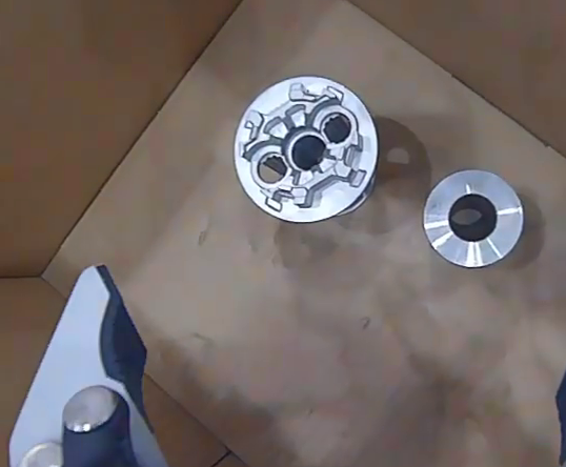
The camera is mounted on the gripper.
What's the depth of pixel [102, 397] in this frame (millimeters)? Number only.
91
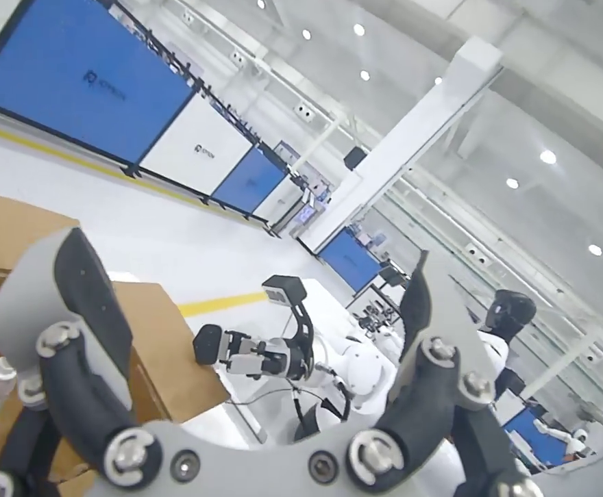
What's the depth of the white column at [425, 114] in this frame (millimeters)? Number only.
6796
